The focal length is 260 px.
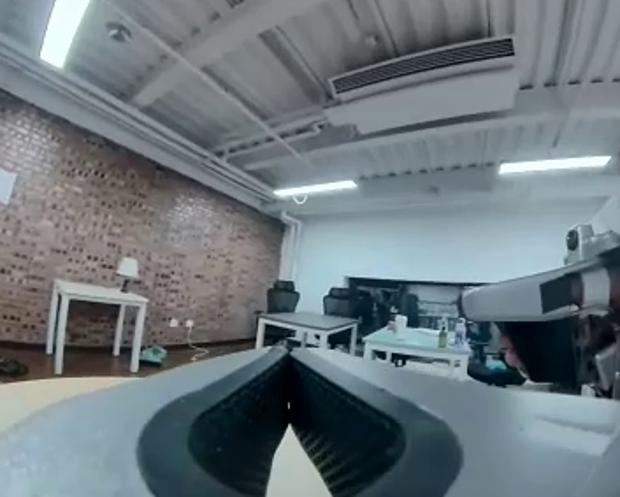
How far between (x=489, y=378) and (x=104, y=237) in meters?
4.061

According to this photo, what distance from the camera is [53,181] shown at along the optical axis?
182.9 cm

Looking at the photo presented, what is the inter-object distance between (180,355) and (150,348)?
1.231 ft

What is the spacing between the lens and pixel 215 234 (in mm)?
3731

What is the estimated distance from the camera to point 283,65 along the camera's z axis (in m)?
1.990

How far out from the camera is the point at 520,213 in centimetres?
324.8

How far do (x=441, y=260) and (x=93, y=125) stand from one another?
4.803 metres

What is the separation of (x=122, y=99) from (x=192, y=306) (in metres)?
2.850

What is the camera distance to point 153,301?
9.536 ft

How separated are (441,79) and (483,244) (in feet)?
8.707

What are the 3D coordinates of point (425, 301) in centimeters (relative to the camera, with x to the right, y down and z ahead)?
(173.6, 80.8, 384.4)

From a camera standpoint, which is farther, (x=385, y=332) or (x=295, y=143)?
(x=295, y=143)

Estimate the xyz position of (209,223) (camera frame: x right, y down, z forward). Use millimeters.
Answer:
(-1452, -344, 3637)

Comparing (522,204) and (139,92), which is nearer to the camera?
(139,92)

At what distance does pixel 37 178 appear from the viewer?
1690 mm

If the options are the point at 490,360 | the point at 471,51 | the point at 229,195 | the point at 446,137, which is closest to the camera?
the point at 471,51

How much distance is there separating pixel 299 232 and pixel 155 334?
3.012 meters

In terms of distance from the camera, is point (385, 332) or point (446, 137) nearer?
point (385, 332)

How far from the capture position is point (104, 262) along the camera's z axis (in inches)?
93.25

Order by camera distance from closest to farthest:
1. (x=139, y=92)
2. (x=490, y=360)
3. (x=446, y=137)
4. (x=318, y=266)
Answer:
1. (x=139, y=92)
2. (x=490, y=360)
3. (x=446, y=137)
4. (x=318, y=266)

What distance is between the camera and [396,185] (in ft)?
12.690

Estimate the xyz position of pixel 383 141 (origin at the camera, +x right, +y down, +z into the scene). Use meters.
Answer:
(0.781, -1.094, 2.559)

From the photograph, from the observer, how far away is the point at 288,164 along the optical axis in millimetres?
3832
